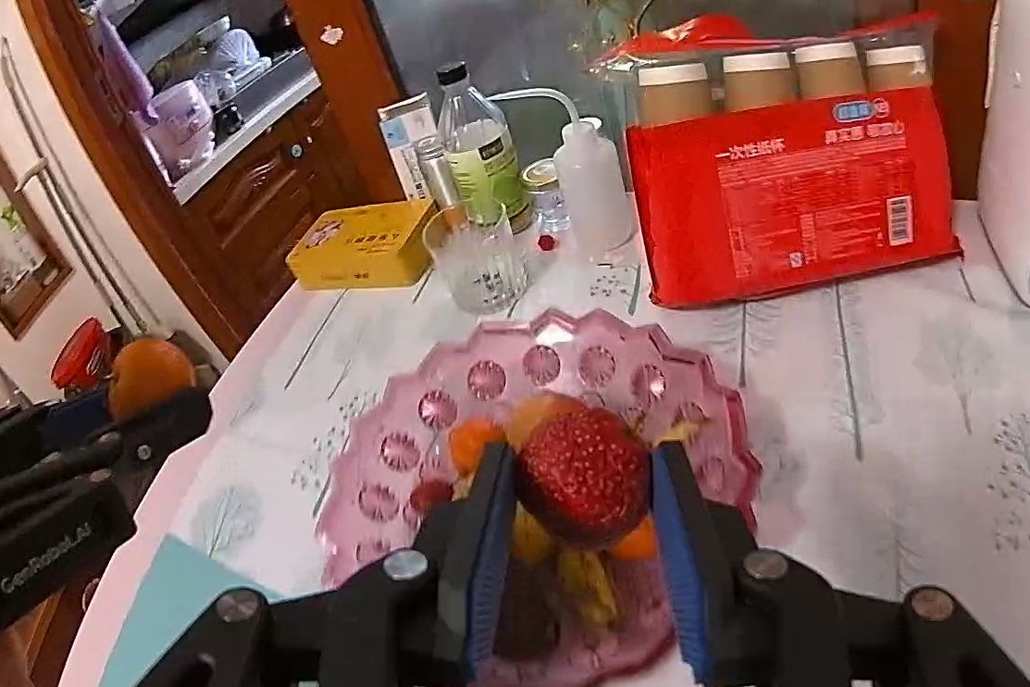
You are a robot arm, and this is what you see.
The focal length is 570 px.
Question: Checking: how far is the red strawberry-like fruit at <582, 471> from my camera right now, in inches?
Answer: Approximately 4.4 inches.

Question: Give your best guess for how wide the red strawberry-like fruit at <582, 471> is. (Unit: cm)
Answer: Approximately 2.9 centimeters.

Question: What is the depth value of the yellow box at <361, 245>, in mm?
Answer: Approximately 603 millimeters.

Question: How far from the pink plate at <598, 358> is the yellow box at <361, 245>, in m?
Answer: Approximately 0.343 meters.

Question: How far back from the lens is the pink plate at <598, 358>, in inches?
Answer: Approximately 16.1 inches.

